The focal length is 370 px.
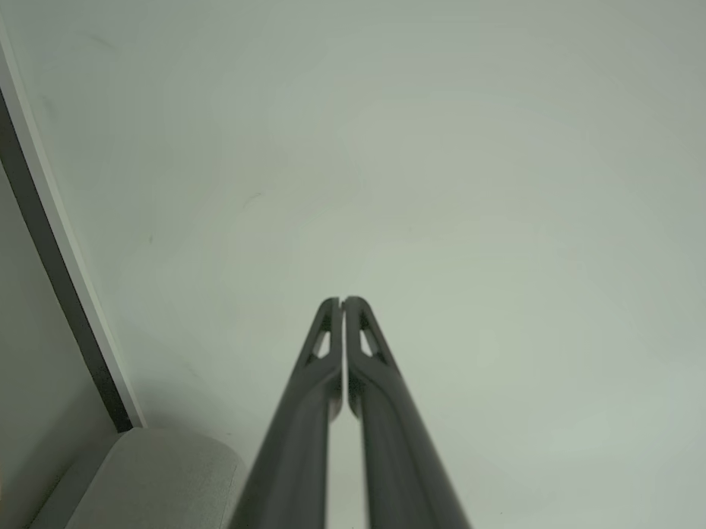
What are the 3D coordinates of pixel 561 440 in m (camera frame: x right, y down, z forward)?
(0.475, 0.403, 0.842)

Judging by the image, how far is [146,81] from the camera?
1.585 ft

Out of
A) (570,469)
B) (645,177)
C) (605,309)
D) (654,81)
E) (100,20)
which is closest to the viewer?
(100,20)

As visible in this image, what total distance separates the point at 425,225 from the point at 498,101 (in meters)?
0.196

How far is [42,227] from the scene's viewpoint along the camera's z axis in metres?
0.568

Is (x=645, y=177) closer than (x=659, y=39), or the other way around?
(x=659, y=39)

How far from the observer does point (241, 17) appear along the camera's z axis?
0.456m

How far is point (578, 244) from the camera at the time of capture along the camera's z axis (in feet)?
2.021

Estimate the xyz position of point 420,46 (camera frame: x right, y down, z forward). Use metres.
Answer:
(0.085, -0.277, 0.480)

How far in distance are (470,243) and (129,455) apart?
686 mm

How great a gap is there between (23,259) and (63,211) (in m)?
0.106

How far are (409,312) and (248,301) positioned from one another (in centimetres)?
29.0

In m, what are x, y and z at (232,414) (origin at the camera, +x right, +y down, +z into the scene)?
(-0.265, 0.330, 0.784)

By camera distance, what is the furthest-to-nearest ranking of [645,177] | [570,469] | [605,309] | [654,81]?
[570,469]
[605,309]
[645,177]
[654,81]

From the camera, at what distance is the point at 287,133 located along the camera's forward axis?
52.2cm

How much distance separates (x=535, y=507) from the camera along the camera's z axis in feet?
3.183

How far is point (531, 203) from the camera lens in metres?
0.582

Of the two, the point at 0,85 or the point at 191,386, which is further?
the point at 191,386

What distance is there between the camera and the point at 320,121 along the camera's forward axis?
516 millimetres

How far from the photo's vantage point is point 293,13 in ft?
1.499

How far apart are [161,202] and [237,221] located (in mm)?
119

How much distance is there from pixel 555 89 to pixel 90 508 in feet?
2.974

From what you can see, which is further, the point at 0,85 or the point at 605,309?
the point at 605,309
